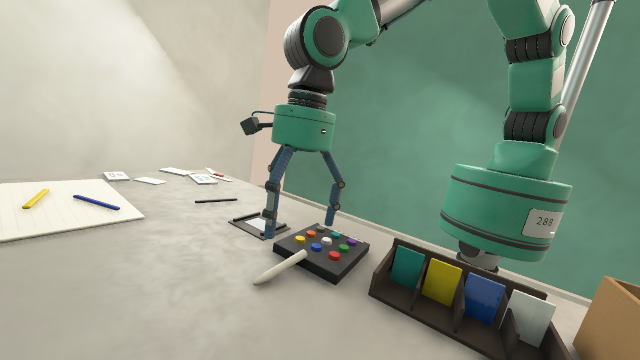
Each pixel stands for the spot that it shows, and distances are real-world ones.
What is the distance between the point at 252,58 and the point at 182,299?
100.71 inches

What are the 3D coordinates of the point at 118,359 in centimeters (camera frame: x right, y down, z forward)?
(-21.3, 19.0, 24.2)

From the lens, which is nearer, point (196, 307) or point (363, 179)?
point (196, 307)

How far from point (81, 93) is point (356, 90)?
260.2cm

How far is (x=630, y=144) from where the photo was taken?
1.849m

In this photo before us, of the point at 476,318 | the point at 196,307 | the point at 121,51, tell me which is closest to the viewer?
the point at 196,307

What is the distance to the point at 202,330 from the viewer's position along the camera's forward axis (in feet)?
0.952

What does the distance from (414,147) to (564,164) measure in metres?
1.283

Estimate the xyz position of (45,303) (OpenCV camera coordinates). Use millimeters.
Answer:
(-348, 157, 290)

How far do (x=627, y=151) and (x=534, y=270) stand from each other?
4.080 feet

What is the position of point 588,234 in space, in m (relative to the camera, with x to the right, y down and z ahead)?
(2.369, 0.481, 2.014)

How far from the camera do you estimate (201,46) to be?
193.6cm

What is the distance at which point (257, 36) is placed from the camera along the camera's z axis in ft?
7.772

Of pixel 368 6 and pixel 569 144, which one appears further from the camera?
pixel 569 144

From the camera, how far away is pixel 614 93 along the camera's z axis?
6.138 feet

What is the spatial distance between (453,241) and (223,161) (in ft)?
8.756

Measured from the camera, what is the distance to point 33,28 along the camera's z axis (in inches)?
47.71

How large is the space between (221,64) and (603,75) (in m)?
3.281

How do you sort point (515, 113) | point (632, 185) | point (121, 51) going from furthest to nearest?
point (632, 185) > point (121, 51) > point (515, 113)

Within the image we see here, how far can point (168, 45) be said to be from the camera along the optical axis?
1736 mm

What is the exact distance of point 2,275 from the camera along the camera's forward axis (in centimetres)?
32.0

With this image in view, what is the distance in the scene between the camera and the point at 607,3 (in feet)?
2.554

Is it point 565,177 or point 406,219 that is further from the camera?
point 406,219
